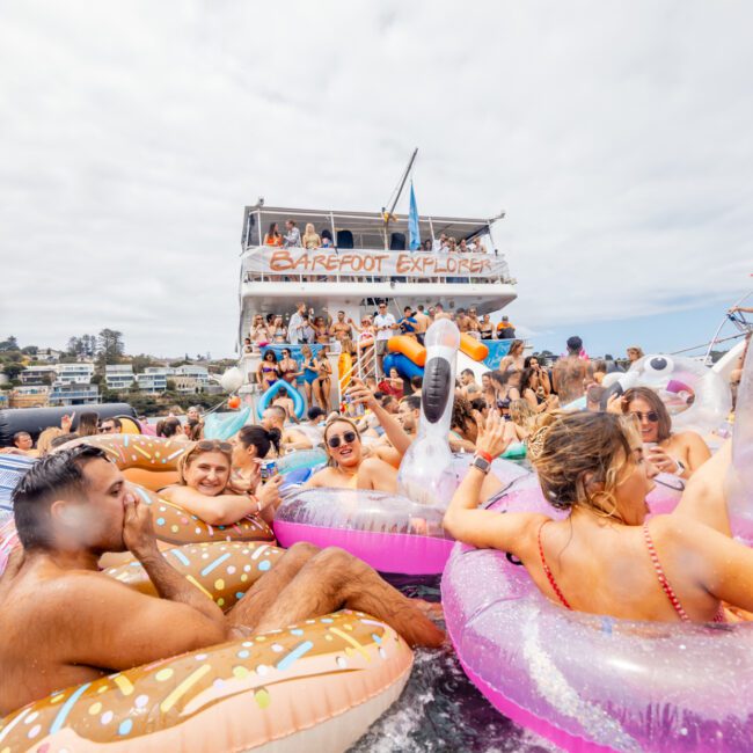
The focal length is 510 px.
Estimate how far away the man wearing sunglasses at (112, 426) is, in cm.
646.5
